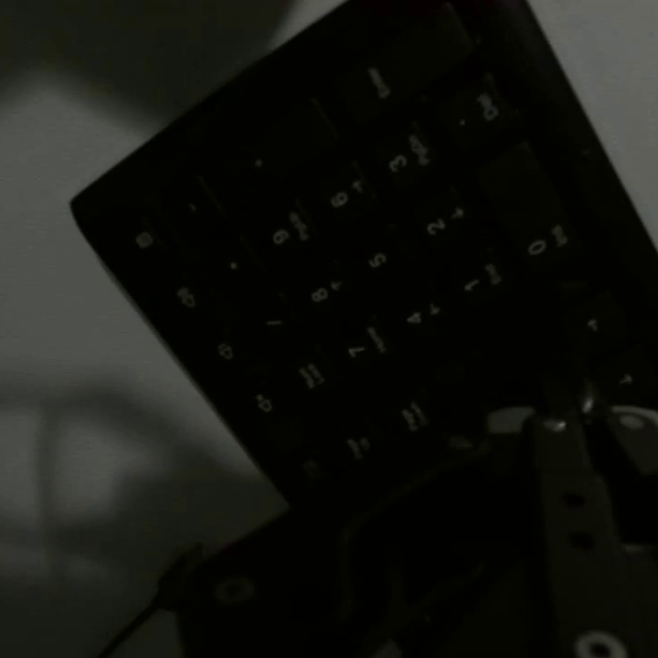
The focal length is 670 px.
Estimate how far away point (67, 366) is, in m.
0.244
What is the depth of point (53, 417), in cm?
25.5
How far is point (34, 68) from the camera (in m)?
0.202
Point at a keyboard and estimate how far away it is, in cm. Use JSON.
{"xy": [370, 240], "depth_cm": 18.2}
